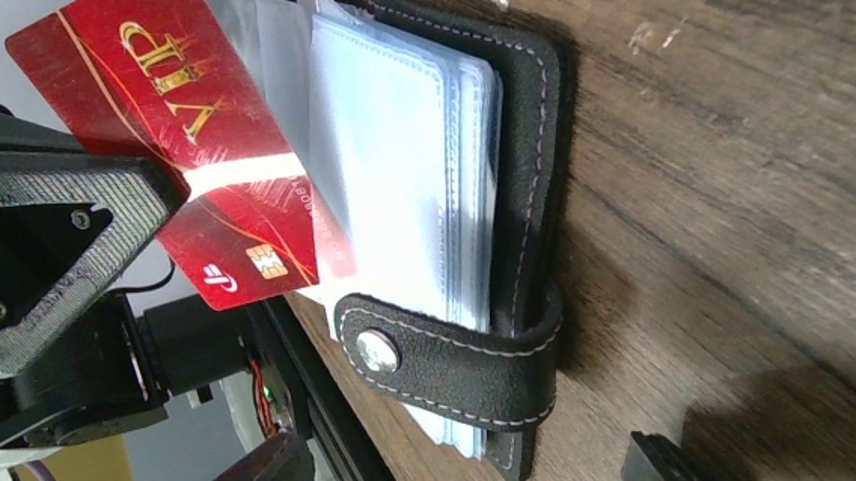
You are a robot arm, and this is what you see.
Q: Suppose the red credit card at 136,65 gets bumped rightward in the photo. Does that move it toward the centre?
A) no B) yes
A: B)
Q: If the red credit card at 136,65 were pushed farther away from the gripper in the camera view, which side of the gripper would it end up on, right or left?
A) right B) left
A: B)
